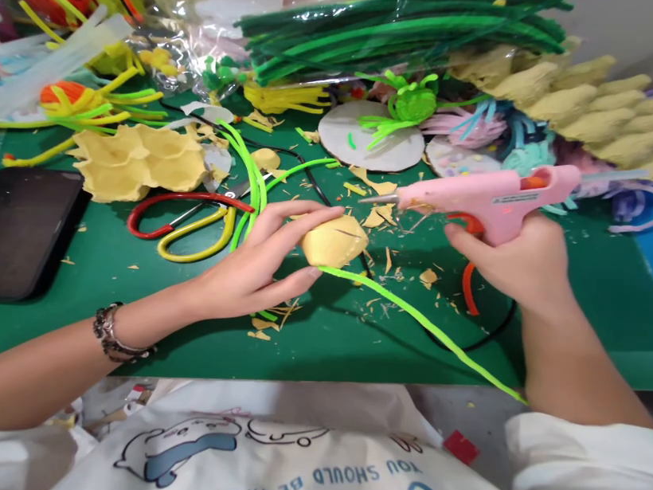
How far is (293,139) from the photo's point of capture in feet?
1.07

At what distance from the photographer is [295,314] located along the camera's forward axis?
0.788 ft

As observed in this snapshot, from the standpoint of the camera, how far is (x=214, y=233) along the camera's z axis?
0.26m

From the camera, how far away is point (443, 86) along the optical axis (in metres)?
0.36

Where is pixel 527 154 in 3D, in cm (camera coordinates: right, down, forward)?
(23.4, -14.2, 33.4)

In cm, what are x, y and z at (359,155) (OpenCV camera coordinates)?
(3.9, -14.7, 32.9)

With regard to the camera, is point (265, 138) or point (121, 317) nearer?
point (121, 317)

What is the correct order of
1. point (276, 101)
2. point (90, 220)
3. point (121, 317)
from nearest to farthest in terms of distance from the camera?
point (121, 317)
point (90, 220)
point (276, 101)

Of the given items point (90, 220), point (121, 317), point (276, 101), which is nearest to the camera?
point (121, 317)

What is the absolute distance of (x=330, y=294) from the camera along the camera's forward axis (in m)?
0.26

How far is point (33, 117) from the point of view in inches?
9.94

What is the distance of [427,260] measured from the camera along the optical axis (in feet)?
0.98

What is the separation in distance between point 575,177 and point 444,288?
16.6cm

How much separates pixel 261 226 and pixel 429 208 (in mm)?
115

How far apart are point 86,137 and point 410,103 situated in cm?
35.9

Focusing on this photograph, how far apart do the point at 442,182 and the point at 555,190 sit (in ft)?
0.22

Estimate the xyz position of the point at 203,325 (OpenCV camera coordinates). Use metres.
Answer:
(-0.110, 0.095, 0.219)

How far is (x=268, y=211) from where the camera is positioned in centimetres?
16.7

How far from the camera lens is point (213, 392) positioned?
0.24m

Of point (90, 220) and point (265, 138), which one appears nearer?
point (90, 220)

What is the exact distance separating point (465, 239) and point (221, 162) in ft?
0.87

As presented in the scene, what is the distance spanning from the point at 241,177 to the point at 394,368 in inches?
11.70

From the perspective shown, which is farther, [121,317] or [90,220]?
[90,220]
